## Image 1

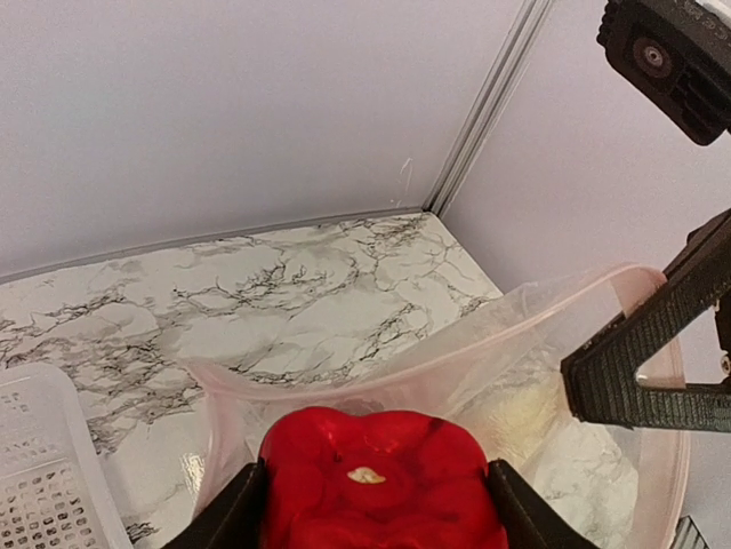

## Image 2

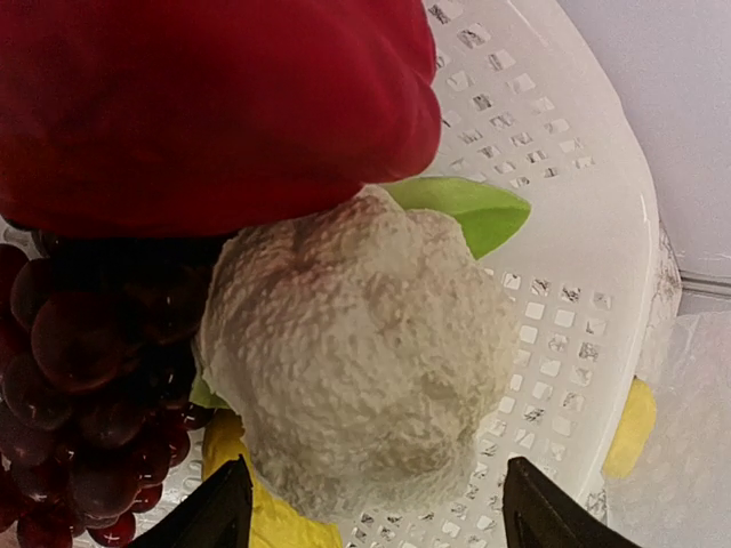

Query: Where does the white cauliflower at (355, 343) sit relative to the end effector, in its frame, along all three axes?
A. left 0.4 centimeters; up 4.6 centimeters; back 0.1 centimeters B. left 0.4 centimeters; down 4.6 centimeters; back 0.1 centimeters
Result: A
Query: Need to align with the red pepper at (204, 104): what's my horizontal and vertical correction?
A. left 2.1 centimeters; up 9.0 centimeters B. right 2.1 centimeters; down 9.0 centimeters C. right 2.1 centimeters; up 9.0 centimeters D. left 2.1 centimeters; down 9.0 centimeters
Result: A
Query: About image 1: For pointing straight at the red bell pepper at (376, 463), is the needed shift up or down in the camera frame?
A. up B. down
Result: A
